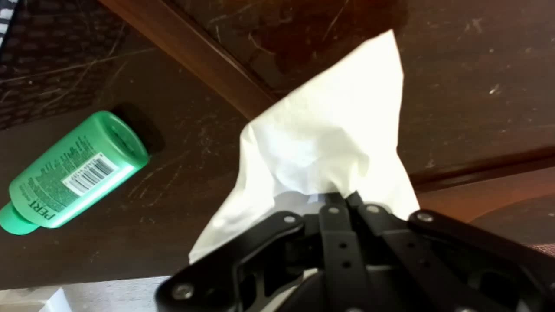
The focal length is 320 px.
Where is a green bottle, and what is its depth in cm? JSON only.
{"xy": [76, 173], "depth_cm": 17.3}
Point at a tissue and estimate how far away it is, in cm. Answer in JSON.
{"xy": [329, 134], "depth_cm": 13.6}
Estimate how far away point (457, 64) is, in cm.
16.7
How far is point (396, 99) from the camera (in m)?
0.141
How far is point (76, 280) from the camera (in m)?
0.233
